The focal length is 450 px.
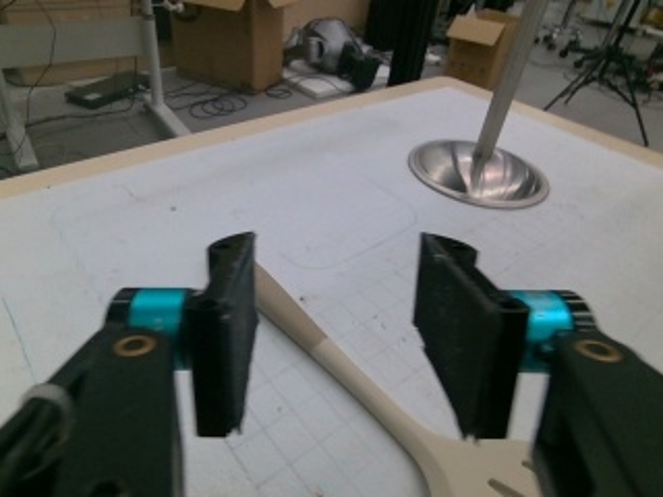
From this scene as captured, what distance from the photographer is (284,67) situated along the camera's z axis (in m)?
2.607

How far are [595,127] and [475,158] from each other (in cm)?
248.7

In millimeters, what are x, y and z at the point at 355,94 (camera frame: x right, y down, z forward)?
(125, -846, 2482)

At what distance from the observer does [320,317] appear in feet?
1.018

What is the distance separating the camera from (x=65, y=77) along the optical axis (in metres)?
2.160

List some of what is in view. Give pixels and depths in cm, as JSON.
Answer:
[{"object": "spatula", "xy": [342, 367], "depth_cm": 27.9}]

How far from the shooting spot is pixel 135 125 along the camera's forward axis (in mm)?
1906

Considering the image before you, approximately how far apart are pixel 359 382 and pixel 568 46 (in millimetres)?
4237

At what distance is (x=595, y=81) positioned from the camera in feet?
10.404

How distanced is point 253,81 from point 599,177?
2.054 metres

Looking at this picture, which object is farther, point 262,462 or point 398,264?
point 398,264

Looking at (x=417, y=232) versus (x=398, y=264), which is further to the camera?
(x=417, y=232)

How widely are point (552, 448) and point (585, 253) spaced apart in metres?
0.384

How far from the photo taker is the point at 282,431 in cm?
24.2

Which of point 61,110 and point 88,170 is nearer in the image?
point 88,170

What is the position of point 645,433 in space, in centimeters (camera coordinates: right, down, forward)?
(3.6, 2.1, 5.4)

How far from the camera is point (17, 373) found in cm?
24.5

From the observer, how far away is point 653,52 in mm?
3488
